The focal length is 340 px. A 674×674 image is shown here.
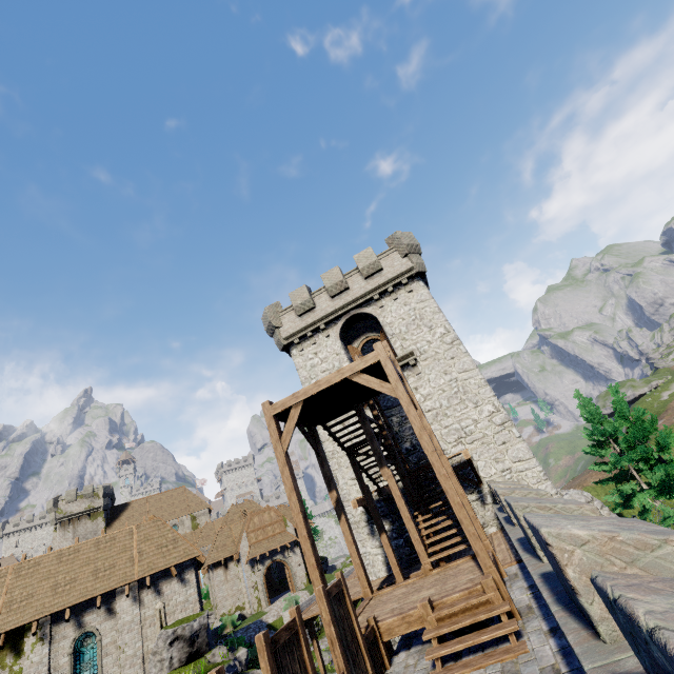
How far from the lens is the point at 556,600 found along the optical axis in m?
4.27

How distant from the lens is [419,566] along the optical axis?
48.3ft

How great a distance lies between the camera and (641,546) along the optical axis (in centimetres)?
321

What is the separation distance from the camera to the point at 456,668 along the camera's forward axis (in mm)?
5883

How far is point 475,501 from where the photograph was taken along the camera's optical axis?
53.0 feet

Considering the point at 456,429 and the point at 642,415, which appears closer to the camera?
the point at 456,429

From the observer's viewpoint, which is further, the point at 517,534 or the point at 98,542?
the point at 98,542

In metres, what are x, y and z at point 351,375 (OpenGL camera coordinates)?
(0.41, -1.11, -9.73)

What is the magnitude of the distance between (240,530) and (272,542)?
5082 millimetres

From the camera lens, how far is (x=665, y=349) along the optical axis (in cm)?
7681

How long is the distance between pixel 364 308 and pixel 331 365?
432 centimetres

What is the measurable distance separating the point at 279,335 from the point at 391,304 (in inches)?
303

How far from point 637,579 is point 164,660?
21940 mm

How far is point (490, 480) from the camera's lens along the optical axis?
15828mm

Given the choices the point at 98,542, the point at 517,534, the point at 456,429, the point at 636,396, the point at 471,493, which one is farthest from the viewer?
the point at 636,396

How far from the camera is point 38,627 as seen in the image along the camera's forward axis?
1709cm

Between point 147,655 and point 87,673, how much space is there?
270 cm

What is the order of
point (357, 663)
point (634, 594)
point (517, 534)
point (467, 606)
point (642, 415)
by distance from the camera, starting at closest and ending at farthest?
point (634, 594), point (357, 663), point (467, 606), point (517, 534), point (642, 415)

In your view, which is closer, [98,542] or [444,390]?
[444,390]

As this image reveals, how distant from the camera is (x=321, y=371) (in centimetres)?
2142

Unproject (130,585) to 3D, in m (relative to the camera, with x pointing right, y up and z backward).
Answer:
(-11.79, -14.13, -19.20)

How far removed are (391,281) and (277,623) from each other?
1208 inches

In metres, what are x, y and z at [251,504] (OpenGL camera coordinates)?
(-12.60, -24.66, -49.47)
